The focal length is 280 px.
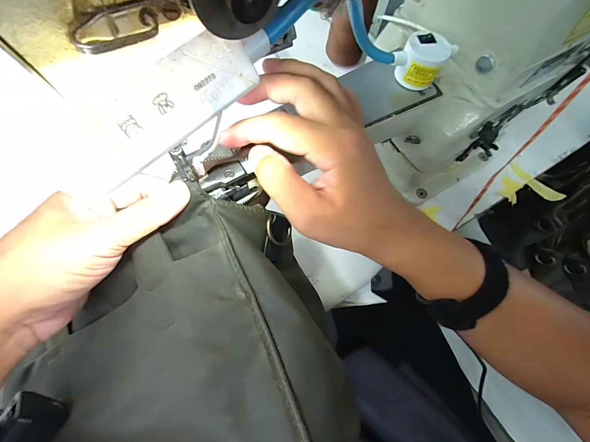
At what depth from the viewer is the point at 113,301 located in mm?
216

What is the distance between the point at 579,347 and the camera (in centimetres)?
21.5

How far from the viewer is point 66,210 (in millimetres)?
180

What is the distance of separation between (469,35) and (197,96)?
0.855ft

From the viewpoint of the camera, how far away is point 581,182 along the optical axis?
1.396ft

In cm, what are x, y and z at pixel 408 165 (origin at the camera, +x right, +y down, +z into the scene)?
(13.9, -6.8, 34.4)

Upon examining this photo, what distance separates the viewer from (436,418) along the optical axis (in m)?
0.35

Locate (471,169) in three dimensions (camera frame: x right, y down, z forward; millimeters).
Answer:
(256, -75, 408)

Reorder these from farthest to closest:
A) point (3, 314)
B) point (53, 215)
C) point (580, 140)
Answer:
point (580, 140) → point (53, 215) → point (3, 314)

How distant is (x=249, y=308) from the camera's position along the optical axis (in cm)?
17.3

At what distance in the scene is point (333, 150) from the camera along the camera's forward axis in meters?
0.17

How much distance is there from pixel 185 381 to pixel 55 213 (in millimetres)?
132

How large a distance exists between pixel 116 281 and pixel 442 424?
40.7cm

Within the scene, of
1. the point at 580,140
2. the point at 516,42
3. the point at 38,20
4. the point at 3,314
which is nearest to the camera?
the point at 38,20

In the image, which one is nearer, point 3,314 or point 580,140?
point 3,314

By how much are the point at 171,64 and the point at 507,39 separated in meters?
0.26

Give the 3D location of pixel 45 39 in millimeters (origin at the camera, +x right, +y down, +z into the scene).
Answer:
(-69, -50, 78)

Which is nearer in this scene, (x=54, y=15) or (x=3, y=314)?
(x=54, y=15)

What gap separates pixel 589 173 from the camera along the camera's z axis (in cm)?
41.7

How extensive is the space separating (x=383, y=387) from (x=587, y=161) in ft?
1.51

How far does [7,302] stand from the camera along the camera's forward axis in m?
0.15

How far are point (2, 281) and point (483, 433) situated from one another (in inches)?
21.13

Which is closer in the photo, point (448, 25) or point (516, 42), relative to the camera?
point (516, 42)
